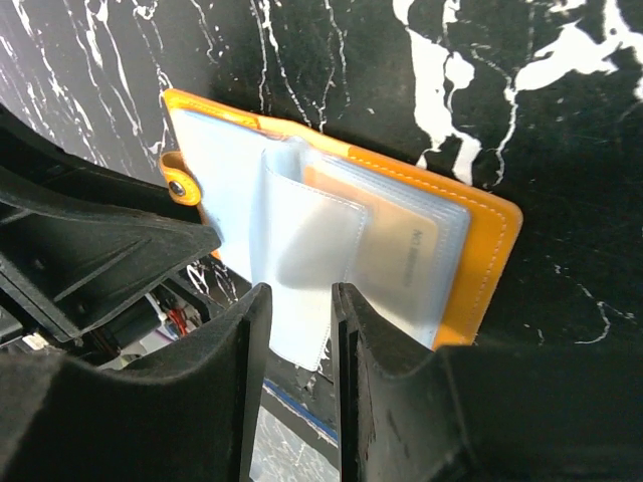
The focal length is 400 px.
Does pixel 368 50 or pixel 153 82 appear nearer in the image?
pixel 368 50

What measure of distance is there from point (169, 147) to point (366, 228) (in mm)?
152

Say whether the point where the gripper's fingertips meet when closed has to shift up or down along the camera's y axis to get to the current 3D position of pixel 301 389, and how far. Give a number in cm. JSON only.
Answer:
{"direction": "down", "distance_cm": 9.1}

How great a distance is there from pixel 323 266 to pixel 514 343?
2.85 inches

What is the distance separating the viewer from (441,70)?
0.102 m

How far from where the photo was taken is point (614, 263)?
98 mm

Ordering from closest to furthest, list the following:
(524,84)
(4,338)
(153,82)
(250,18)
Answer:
1. (524,84)
2. (250,18)
3. (4,338)
4. (153,82)

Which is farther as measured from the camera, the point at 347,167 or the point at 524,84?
the point at 347,167

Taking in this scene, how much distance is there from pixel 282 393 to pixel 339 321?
0.245 m

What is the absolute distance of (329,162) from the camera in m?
0.136

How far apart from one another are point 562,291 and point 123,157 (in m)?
0.291

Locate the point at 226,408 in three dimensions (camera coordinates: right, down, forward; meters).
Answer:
(-0.017, 0.029, 0.071)

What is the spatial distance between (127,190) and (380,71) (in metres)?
0.150

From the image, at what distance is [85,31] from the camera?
227mm

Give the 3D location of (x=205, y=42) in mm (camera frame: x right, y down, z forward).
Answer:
(-48, -83, 160)

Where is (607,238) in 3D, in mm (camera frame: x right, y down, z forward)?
(70, -2, 96)

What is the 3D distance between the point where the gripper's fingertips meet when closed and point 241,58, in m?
0.091

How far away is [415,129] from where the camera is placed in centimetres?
11.6

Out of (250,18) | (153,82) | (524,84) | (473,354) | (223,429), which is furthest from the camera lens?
(153,82)

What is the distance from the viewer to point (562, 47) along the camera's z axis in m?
0.083

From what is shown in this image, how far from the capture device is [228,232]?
0.196 m

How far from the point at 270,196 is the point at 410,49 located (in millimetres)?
72

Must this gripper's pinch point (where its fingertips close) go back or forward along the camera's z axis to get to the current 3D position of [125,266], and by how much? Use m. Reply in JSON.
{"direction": "forward", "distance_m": 0.041}

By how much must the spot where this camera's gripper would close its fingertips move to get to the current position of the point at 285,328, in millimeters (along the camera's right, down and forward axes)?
(-9, 24, 41)

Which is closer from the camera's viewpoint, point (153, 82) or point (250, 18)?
point (250, 18)

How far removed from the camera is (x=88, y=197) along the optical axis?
0.643ft

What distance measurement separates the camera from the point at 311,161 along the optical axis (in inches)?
5.52
